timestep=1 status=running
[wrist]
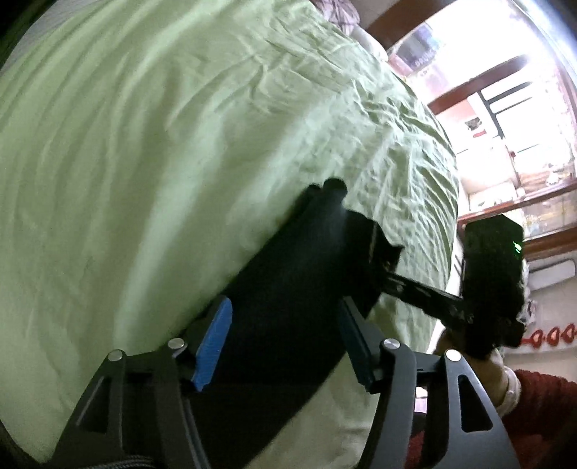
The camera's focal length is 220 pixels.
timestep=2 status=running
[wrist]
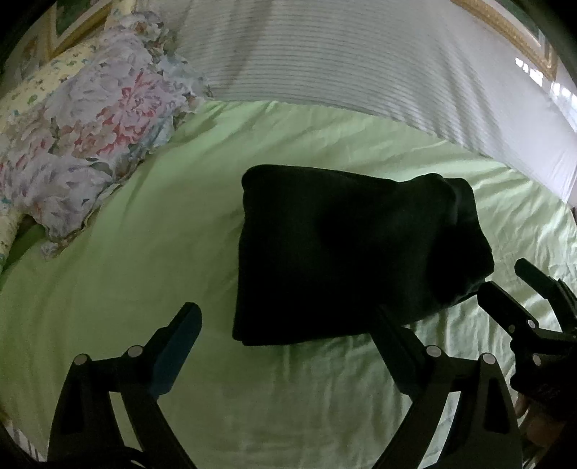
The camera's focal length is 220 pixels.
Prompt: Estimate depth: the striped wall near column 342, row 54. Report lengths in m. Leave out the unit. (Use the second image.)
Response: 0.274

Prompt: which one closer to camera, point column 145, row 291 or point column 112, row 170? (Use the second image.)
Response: point column 145, row 291

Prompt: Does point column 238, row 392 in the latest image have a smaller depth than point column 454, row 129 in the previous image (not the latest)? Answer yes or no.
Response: yes

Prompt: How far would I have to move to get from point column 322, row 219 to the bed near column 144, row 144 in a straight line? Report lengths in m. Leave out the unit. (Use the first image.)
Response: 0.162

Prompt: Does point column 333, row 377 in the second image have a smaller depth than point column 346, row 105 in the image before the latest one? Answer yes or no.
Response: yes

